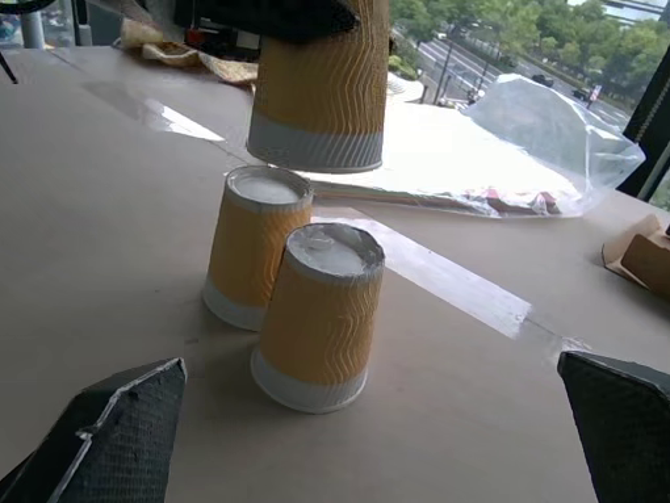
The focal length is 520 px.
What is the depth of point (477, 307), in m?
0.381
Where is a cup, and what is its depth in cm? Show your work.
Location: (312, 353)
Endpoints: (297, 408), (351, 227)
Size in pixels = sqrt((351 - 297)**2 + (408 - 227)**2) = 189 px
True size ~ 10.0 cm
Distance = focal length * true size / size in pixels = 520 * 10.0 / 189 = 27.5 cm
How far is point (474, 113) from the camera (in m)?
0.738
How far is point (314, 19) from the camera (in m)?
0.232
